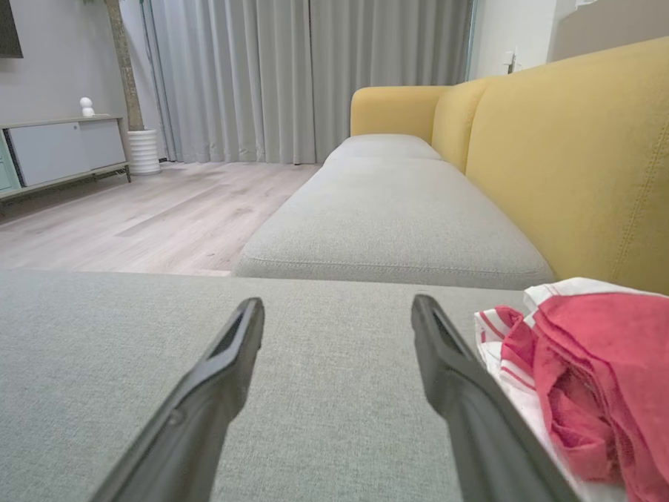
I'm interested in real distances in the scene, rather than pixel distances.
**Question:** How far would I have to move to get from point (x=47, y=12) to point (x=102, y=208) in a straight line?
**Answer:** 1.49 m

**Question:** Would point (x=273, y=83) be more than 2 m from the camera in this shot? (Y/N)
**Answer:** Y

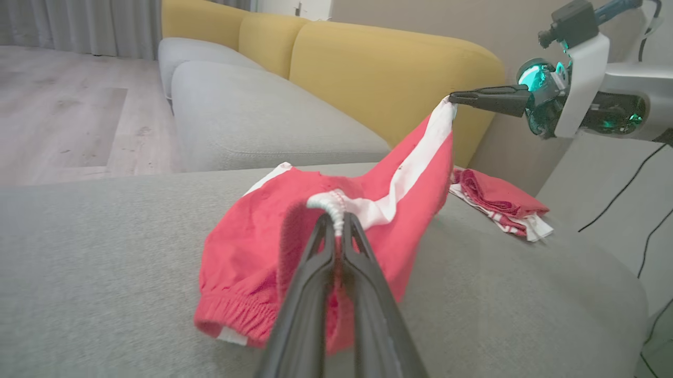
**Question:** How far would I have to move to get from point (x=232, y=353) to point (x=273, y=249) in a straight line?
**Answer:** 0.09 m

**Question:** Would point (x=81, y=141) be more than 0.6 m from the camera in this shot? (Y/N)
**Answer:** Y

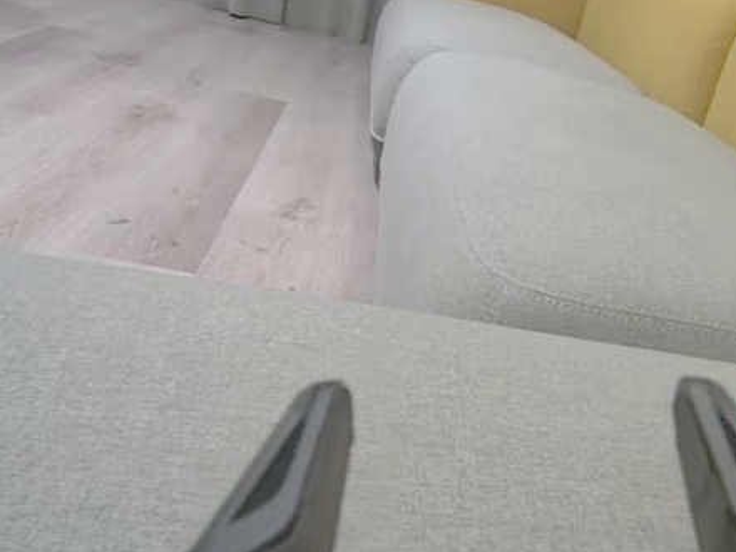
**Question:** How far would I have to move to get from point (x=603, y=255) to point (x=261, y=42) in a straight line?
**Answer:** 2.60 m

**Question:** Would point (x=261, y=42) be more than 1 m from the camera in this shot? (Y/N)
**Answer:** Y

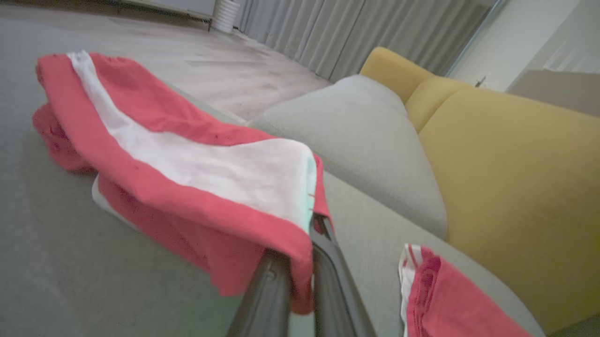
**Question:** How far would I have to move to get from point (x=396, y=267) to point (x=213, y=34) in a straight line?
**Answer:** 3.11 m

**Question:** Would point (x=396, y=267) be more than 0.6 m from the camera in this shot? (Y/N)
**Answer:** N

